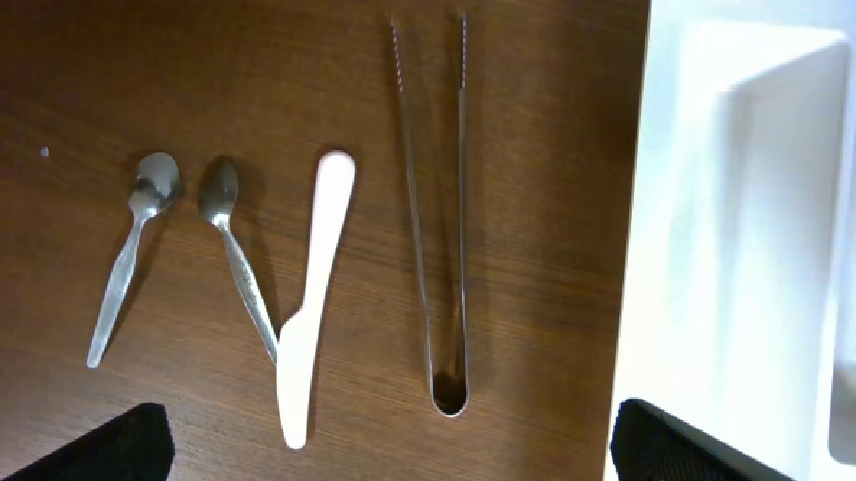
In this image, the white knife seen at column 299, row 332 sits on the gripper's left.
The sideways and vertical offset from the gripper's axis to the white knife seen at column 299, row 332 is 5.6 centimetres to the left and 8.7 centimetres down.
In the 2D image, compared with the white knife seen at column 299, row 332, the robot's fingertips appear lower.
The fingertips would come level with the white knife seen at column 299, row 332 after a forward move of 15.9 centimetres.
